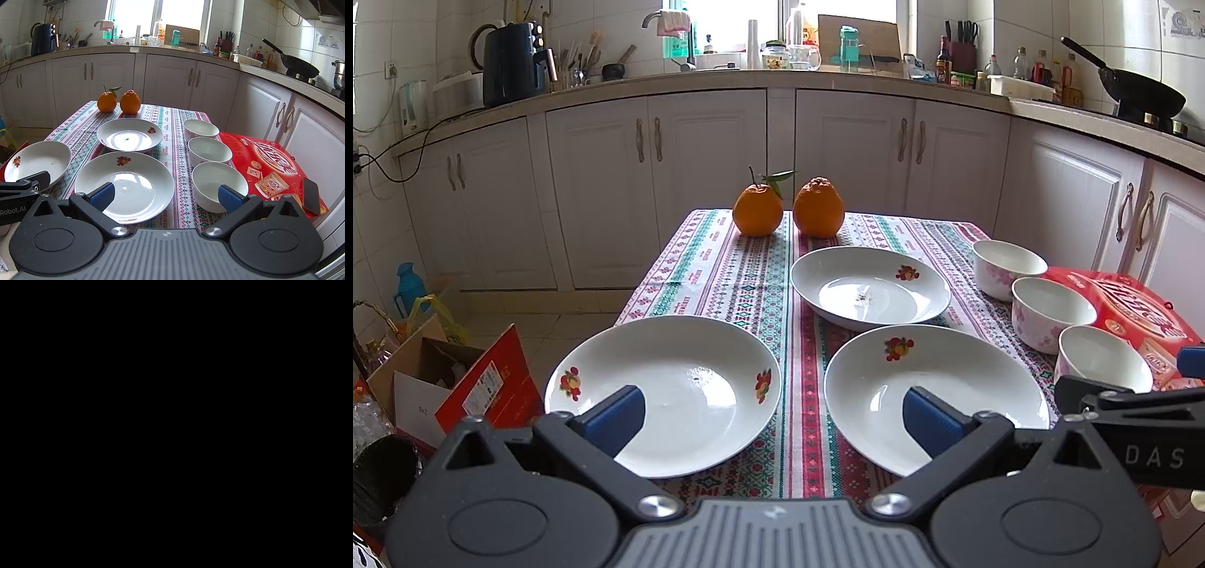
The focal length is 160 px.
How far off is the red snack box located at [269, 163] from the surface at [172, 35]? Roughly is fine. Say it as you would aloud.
One hundred forty-six centimetres.

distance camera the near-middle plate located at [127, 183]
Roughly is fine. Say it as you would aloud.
Thirty-one centimetres.

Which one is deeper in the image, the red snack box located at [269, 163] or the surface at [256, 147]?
The surface at [256, 147].

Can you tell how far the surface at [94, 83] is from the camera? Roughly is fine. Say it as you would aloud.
One hundred thirteen centimetres.

